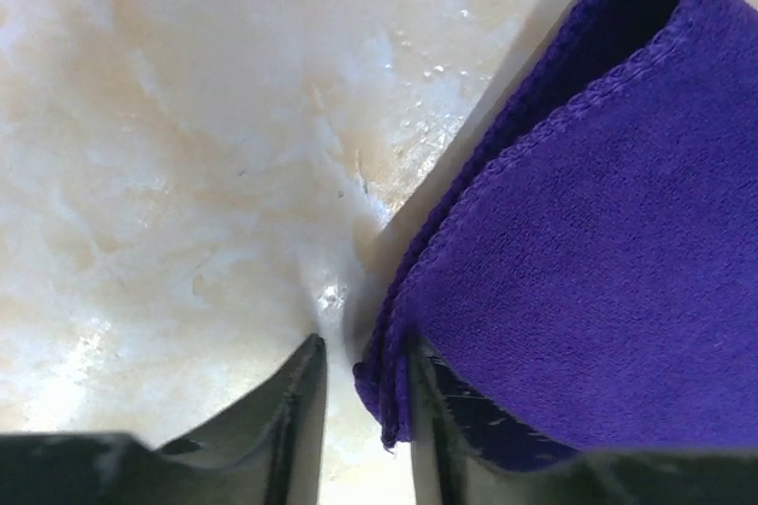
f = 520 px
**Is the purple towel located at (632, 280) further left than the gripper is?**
no

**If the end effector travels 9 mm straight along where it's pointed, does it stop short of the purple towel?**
yes

